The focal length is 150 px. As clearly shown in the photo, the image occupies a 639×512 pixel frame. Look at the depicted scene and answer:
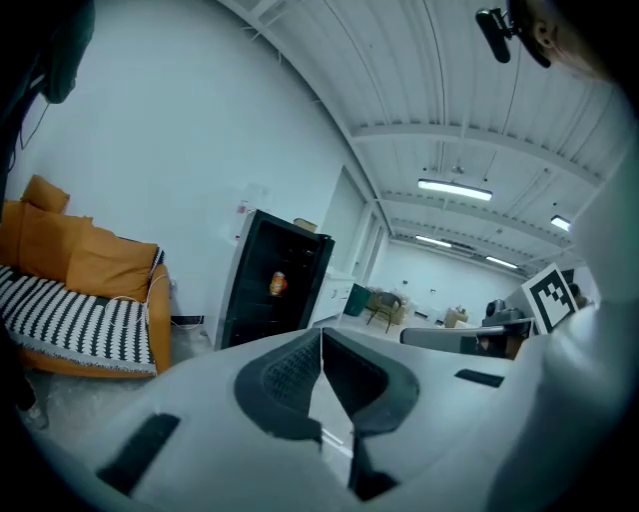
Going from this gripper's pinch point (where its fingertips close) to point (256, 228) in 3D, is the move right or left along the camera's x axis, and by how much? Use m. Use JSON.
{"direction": "left", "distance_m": 0.264}

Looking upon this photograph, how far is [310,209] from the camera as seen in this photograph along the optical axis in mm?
1824

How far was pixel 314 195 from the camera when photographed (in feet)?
5.941

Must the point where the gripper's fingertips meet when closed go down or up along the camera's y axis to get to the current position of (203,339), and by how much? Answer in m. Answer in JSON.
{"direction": "down", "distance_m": 0.630}

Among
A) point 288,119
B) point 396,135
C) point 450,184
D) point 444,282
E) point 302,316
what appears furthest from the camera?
point 444,282

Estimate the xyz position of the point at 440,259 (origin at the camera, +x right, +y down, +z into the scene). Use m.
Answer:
(4.101, 0.142, 4.297)

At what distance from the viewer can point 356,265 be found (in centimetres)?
434.5

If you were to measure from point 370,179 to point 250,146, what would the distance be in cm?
244.0

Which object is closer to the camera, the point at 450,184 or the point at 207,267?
the point at 207,267

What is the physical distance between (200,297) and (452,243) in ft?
19.973

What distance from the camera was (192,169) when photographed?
30.07 inches

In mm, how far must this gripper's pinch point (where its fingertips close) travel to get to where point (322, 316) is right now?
1940

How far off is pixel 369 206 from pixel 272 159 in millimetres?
2866

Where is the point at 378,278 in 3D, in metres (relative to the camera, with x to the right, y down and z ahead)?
(2.116, 0.831, 5.143)

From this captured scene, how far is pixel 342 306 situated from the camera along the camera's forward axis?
95.45 inches

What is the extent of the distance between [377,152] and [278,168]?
185.3 centimetres

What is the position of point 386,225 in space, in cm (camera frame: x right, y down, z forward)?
(221.8, -98.7, 468.1)

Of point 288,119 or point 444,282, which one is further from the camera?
point 444,282

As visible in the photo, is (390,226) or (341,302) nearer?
(341,302)

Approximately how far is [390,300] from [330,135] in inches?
120.16

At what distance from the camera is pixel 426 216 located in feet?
11.630

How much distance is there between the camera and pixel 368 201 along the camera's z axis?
348.2 centimetres

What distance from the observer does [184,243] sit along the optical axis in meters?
0.862

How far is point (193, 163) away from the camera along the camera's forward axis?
75.5cm

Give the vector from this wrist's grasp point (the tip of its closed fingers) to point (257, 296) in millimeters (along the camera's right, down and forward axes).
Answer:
(-408, 210, 793)

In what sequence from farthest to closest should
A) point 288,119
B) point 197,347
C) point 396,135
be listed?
point 396,135 → point 288,119 → point 197,347

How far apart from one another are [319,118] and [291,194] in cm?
110.4
